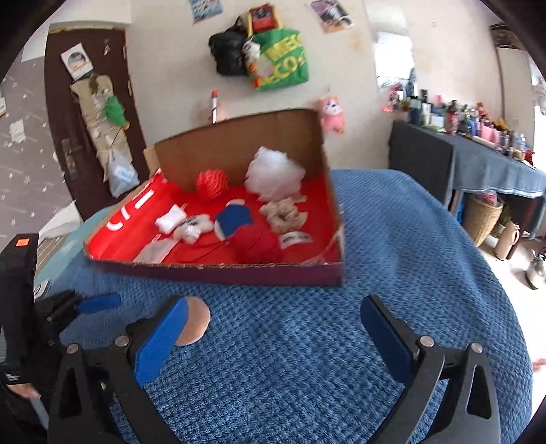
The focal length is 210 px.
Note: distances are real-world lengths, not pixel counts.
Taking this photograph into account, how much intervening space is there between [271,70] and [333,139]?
0.594 m

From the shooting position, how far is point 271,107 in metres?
1.141

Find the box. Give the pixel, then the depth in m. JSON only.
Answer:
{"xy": [222, 270], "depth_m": 0.179}

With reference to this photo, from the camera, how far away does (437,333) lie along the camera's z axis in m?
0.119

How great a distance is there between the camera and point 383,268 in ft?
0.637

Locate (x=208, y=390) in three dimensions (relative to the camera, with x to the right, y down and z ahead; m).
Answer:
(-0.050, 0.118, 0.123)

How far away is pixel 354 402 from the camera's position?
101mm

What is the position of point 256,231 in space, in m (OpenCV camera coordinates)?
(-0.018, -0.006, 0.221)

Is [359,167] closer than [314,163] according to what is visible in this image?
No

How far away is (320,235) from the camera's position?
24.3 cm

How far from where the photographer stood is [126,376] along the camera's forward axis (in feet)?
0.144

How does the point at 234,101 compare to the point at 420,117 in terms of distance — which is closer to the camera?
the point at 420,117

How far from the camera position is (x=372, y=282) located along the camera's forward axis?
18.2cm

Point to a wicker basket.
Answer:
(483, 219)

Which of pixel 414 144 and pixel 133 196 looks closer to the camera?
pixel 133 196

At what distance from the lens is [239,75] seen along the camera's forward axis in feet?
3.349

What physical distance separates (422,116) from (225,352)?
4.741 feet

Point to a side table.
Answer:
(478, 164)

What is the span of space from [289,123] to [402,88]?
1246mm

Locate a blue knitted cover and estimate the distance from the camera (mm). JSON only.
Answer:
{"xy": [392, 256], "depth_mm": 206}

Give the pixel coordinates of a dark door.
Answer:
(58, 108)

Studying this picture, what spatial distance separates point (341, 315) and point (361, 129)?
52.85 inches
